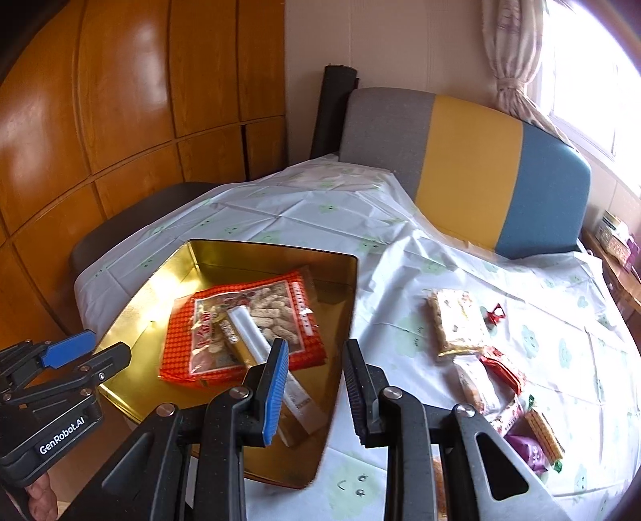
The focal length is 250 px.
Query: How far off is the small red wrapped sweet at 495,314 from whoever took this picture? Reply in plain English.
Result: The depth is 30.0 centimeters.
Query: Is the pale cracker pack at 457,325 nearer the camera than the spot at 117,164 is?
Result: yes
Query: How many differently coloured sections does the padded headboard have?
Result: The headboard has three coloured sections.
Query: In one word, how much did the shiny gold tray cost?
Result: Unknown
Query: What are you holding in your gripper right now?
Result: I'm not holding anything.
